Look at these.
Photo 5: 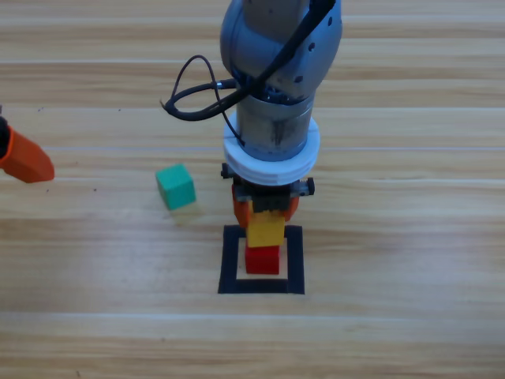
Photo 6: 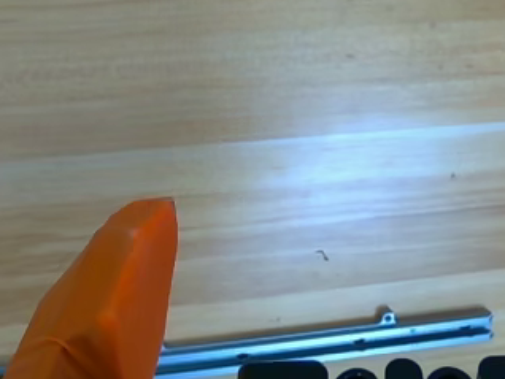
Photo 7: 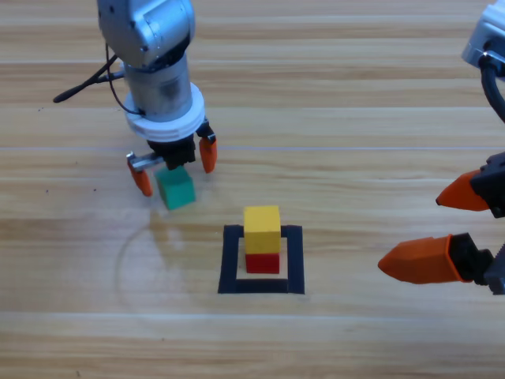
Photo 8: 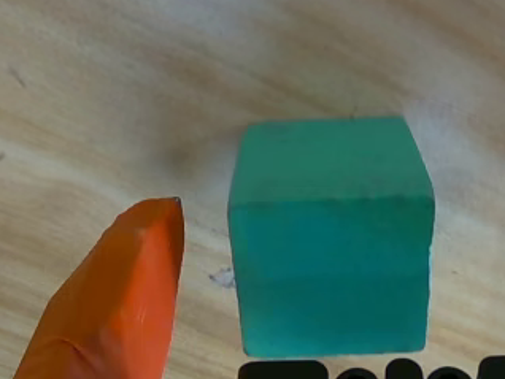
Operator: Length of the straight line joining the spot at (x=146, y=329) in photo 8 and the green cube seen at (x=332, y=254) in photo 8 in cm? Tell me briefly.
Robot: 3.8 cm
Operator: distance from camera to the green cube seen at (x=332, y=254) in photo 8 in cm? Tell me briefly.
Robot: 12.5 cm, roughly.
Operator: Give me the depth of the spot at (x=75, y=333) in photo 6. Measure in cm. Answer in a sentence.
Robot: The camera is 9.9 cm from the spot at (x=75, y=333) in photo 6.
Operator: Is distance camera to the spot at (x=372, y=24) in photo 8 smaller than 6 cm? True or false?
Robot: False.
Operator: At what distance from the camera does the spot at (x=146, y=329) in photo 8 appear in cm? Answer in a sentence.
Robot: It's 11.7 cm away.
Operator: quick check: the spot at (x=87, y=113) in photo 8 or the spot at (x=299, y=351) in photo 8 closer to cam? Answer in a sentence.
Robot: The spot at (x=299, y=351) in photo 8 is the nearer one.
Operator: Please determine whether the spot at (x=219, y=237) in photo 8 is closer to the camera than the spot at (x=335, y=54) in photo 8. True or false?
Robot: False.
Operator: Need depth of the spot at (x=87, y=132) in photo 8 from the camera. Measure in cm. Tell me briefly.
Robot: Close to 16.0 cm.
